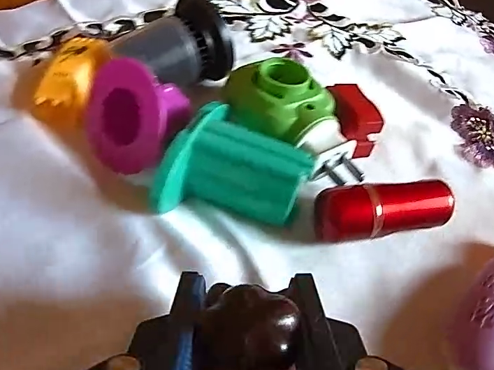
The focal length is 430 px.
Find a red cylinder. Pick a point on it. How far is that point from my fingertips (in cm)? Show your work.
Where the fingertips would meet: at (243, 284), depth ≈ 13.1 cm
Red cylinder: at (365, 209), depth ≈ 18.2 cm
Ahead = object depth − fingertip depth = 18.2 − 13.1 = 5.1 cm
Right of the fingertips ≈ 5.3 cm
Down from the fingertips ≈ -1.9 cm
Distance = √(ahead² + right² + down²) = √(5.1² + 5.3² + (-1.9)²) = 7.6 cm
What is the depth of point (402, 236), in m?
0.201
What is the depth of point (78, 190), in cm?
19.4
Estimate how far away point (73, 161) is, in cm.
20.6
